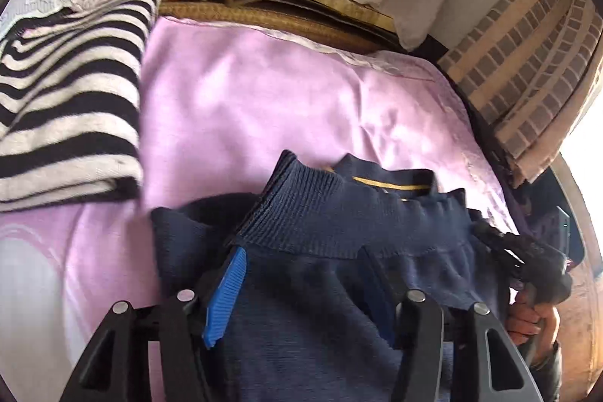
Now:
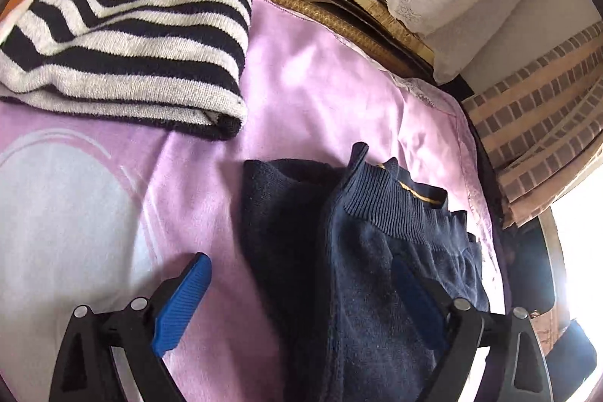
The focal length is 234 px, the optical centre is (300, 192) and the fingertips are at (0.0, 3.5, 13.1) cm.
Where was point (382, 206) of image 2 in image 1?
[327, 224]
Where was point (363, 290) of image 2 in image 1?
[299, 343]
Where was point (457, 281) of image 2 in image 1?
[458, 284]
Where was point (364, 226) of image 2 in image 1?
[295, 262]
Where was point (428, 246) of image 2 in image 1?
[405, 254]
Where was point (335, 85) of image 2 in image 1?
[264, 89]
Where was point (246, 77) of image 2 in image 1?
[151, 118]
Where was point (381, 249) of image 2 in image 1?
[326, 284]
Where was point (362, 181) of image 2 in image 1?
[292, 202]
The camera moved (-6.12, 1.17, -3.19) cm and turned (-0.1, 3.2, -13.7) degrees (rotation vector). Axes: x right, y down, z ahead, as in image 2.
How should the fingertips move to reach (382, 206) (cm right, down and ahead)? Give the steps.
In image 1: (327, 224)
Lens distortion: small
Without the rotation = (327, 224) rotated by (0.1, -3.2, 13.7) degrees = (306, 227)
Parallax in x = 306 - 382 = -76 px
Pixels from centre = 306 - 300 = 6 px
Depth = (focal length × move right - pixels from centre × move ahead) / parallax = (234 × (-6.12) - 6 × (-3.19)) / (-76) = (-1432.08 - (-19.14)) / (-76) = -1412.94 / (-76) = 18.6 cm
Right of the camera ≈ 6.8 cm
Down from the camera ≈ 1.2 cm
Offset = (right, down, depth) - fingertips = (6.8, 1.2, 18.6) - (0.0, 3.5, 13.1) = (6.8, -2.3, 5.5) cm
Between the fingers? no
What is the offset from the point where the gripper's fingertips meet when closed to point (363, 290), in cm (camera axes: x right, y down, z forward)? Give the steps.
In image 1: (299, 343)
Lens distortion: too large to triangulate
Depth by eye ≈ 13.7 cm
Right of the camera ≈ 4.0 cm
Down from the camera ≈ 6.3 cm
Offset = (right, down, depth) - fingertips = (4.0, 6.3, 13.7) - (0.0, 3.5, 13.1) = (4.0, 2.8, 0.6) cm
Between the fingers? no
